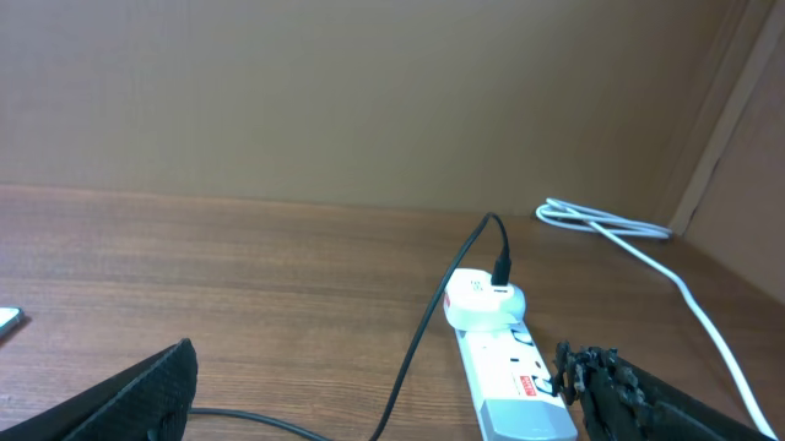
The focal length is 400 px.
Projected onto the approach axis, the distance from the fingertips to the black plug at (502,268) comes to 23 centimeters.
